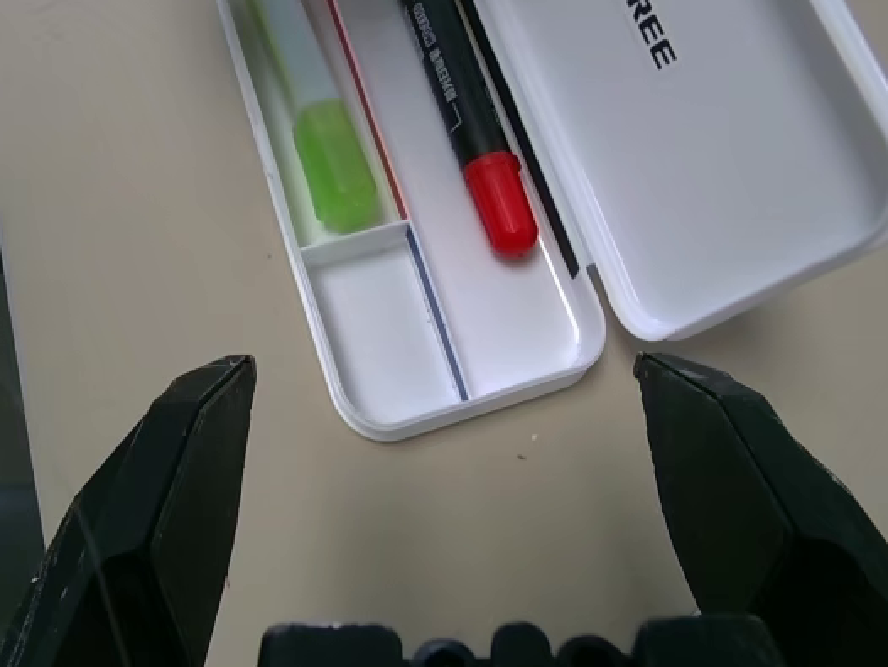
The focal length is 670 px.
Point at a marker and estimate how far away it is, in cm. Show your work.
Pixel: (490, 164)
Edges: (439, 104), (485, 87)
Size in the image = √((485 − 439)² + (104 − 87)²) = 49 px
Real size ≈ 1.6 cm
Depth = focal length × real size / size in the image = 670 × 1.6 / 49 = 21.9 cm
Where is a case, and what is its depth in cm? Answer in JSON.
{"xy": [721, 164], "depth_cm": 16.7}
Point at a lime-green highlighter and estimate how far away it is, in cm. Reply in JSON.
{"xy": [324, 134], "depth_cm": 20.4}
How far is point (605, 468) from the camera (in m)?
0.200
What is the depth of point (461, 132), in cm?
21.4
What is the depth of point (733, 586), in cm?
8.6
